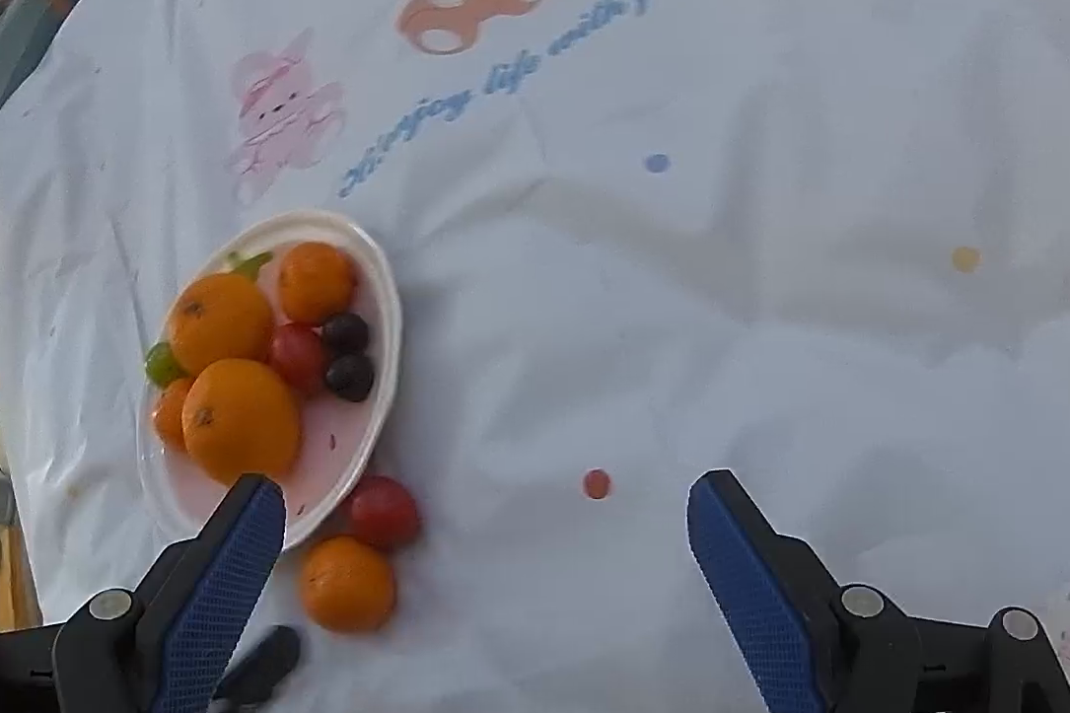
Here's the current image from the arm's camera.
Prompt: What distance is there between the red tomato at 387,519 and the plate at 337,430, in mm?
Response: 67 millimeters

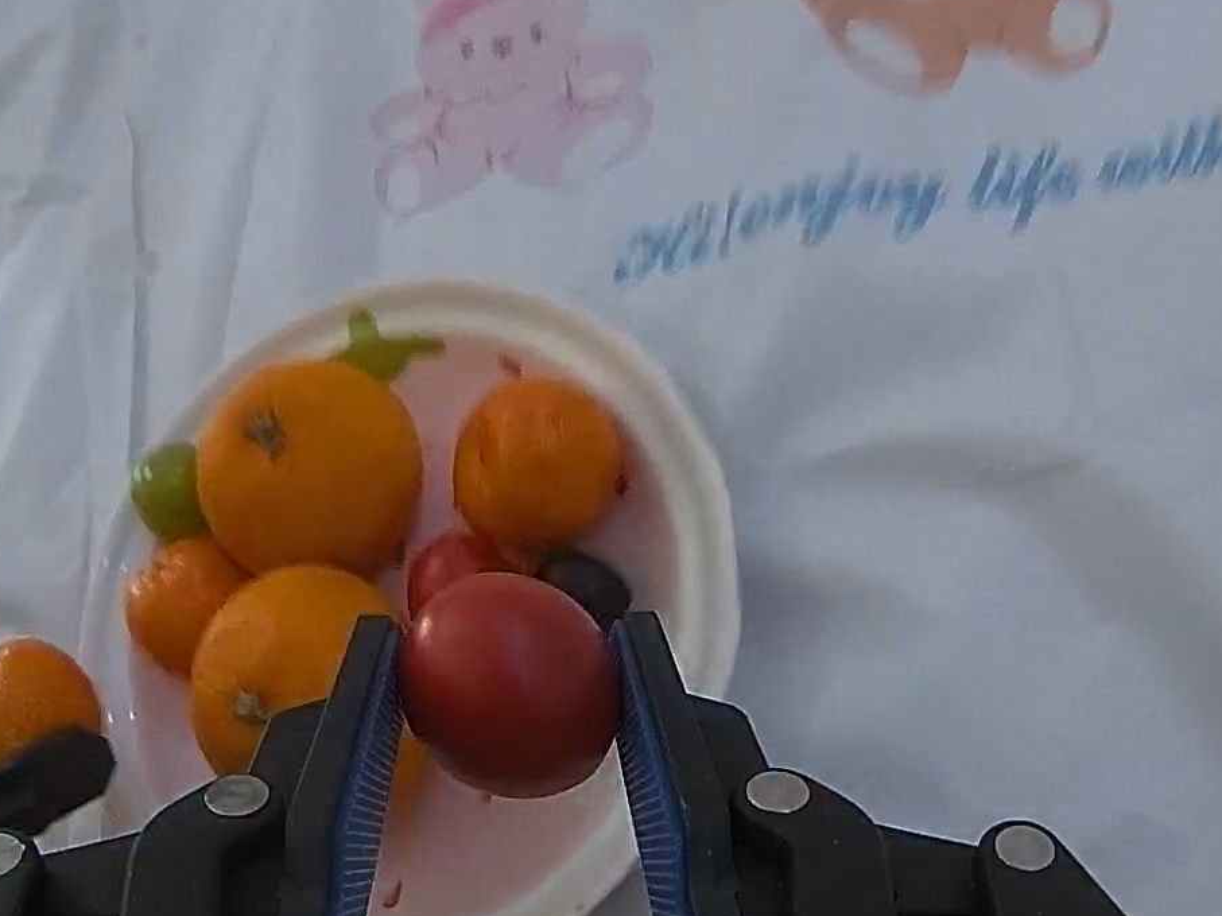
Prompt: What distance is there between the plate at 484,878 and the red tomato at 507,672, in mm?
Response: 107 millimeters

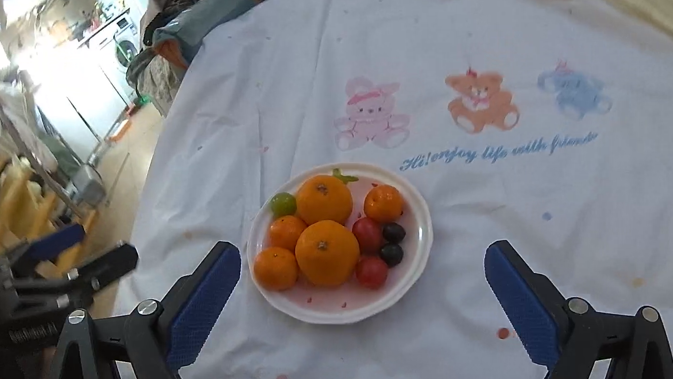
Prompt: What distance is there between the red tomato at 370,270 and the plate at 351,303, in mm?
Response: 37 millimeters

